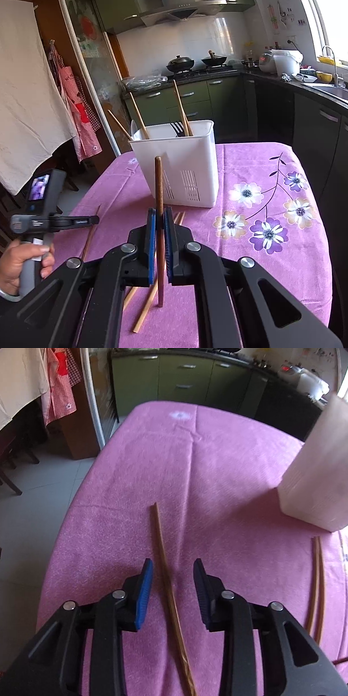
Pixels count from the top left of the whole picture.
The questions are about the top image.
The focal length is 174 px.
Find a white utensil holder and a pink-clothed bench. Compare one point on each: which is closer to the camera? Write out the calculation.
White utensil holder: pixel (181, 166), depth ≈ 28.6 cm
Pink-clothed bench: pixel (256, 161), depth ≈ 39.3 cm
Depths: 28.6 < 39.3
Closer: white utensil holder
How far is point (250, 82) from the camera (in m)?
1.289
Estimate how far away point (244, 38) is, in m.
1.546
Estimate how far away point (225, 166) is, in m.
0.415
